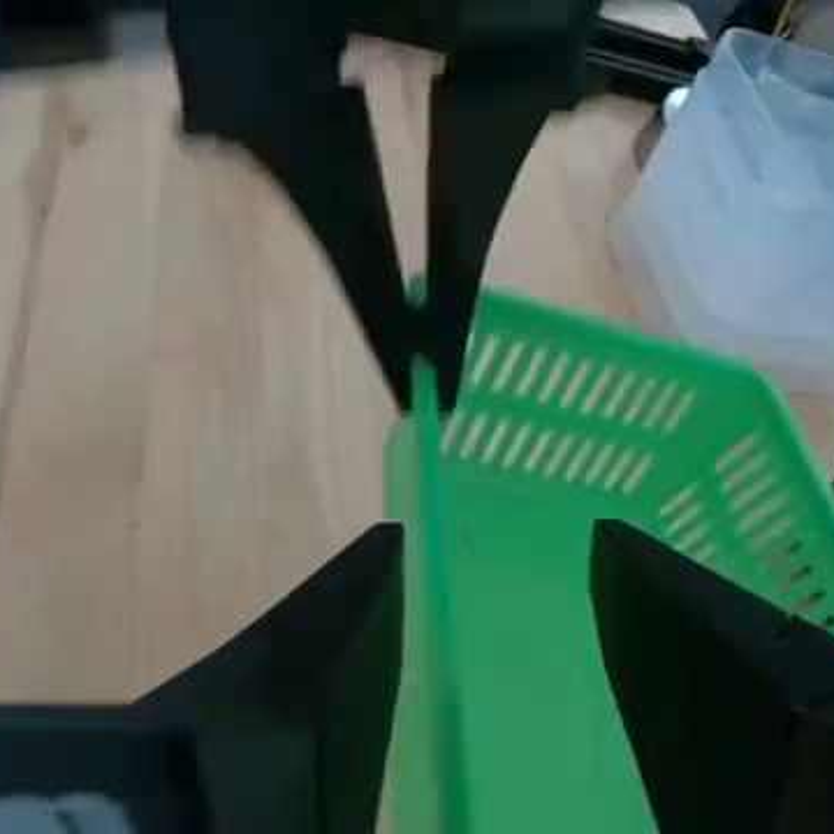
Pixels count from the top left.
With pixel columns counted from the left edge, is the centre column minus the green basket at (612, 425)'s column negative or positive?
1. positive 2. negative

2

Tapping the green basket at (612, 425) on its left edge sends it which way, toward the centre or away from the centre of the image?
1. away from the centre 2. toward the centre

1

